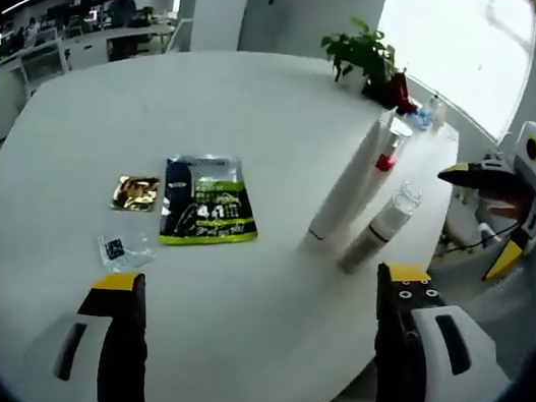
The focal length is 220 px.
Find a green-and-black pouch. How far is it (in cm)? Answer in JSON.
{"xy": [203, 201], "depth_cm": 27.8}
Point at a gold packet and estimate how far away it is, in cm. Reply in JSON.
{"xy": [135, 192], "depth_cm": 26.5}
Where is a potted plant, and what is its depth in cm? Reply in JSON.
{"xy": [364, 58], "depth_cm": 73.7}
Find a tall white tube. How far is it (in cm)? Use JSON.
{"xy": [349, 180], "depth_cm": 17.3}
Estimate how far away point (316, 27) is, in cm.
228.3
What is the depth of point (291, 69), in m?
0.94
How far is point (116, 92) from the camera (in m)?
0.49
